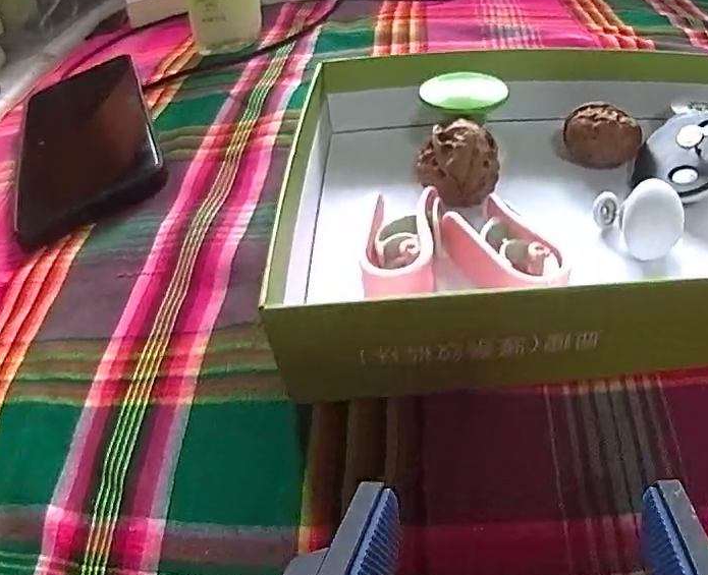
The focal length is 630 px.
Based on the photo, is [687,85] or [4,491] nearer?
[4,491]

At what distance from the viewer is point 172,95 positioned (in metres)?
0.334

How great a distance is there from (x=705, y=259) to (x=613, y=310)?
0.073 metres

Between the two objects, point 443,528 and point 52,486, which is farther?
point 52,486

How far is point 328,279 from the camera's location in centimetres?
19.8

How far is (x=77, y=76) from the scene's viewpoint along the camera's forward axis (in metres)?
0.349

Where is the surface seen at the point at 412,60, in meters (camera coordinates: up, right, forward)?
(0.092, 0.020, 0.244)

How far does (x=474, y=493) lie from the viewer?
0.141 metres

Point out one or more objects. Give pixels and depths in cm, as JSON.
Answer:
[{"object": "shallow box", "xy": [611, 329], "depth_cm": 14.1}, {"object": "plaid table", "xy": [132, 461], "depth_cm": 16.3}, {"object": "tablecloth", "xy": [10, 461], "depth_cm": 16.9}]

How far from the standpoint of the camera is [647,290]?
5.20 inches

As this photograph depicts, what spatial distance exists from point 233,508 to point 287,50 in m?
0.287

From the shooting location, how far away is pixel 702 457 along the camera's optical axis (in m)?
0.134

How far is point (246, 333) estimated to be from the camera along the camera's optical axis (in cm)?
18.9

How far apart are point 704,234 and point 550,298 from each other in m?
0.098

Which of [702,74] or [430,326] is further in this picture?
[702,74]

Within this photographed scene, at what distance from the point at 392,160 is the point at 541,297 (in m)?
0.125

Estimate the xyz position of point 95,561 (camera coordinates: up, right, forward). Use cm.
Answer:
(-6.7, -7.1, 14.3)

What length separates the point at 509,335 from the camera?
5.65 inches
